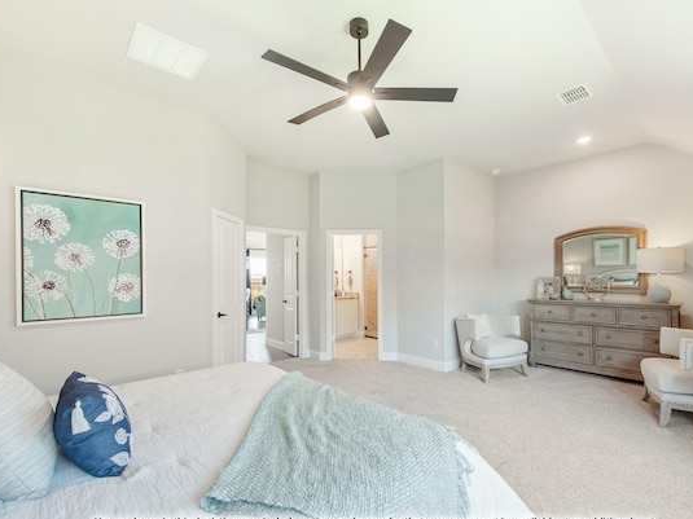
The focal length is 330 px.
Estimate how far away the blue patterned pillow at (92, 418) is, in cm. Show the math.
Opposite edges: (93, 378), (93, 476)
Physical span ≈ 32.7 cm
Span in the image = 476 − 378 = 98 px
Depth = focal length × physical span / span in the image = 330 × 32.7 / 98 = 110.1 cm
